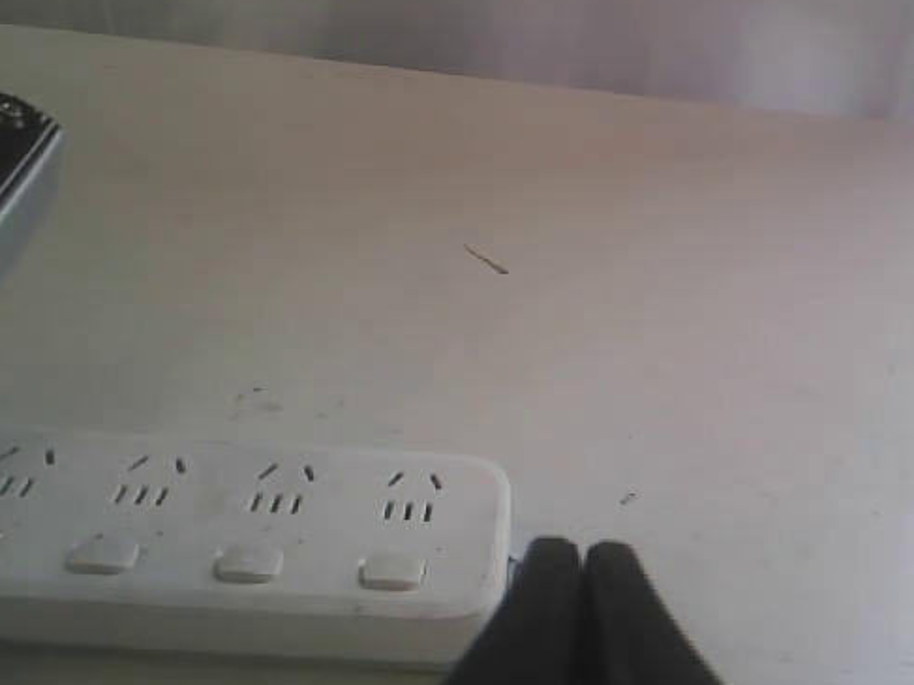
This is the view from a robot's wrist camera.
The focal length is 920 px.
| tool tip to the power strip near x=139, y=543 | 19.9 centimeters |
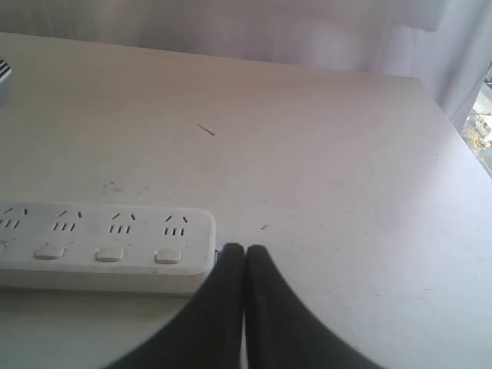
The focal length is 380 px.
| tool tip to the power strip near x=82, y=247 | 19.2 centimeters |
